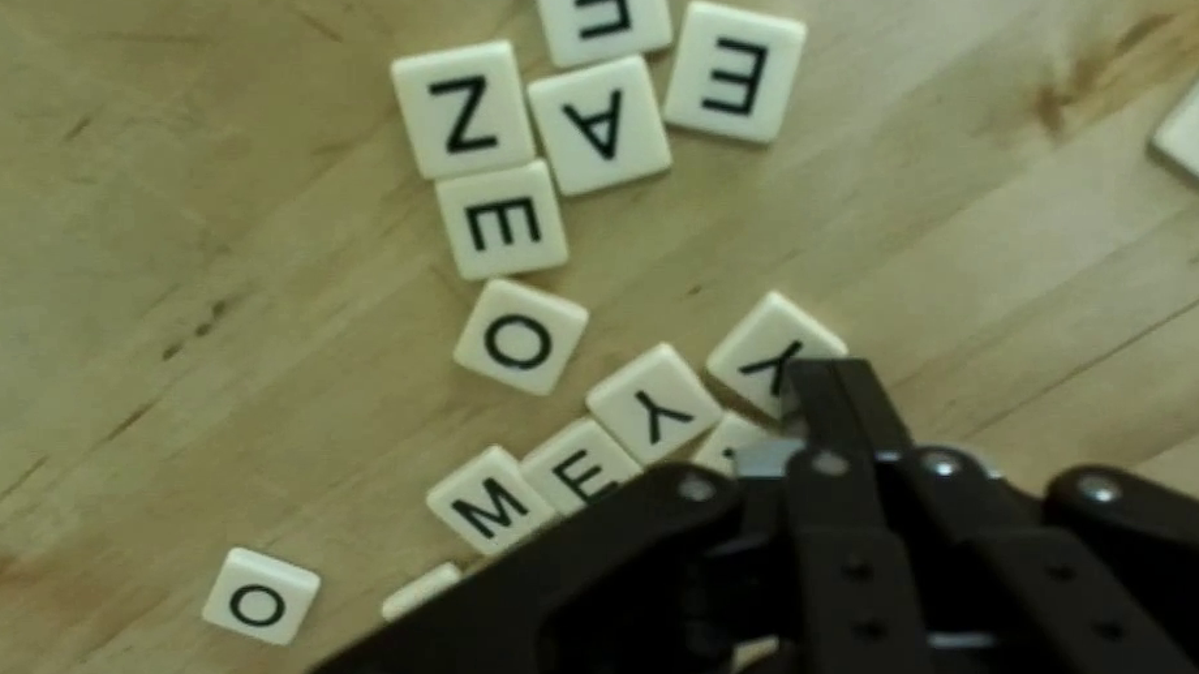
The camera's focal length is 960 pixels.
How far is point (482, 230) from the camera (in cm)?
15.7
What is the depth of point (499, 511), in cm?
18.7
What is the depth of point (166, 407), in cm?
17.6
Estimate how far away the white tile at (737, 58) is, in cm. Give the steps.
Physical size ~ 1.9 cm
Edges: (719, 133), (749, 11)
Apparent size = sqrt((749 - 719)**2 + (133 - 11)**2) = 126 px
Distance = focal length * physical size / apparent size = 960 * 1.9 / 126 = 14.5 cm
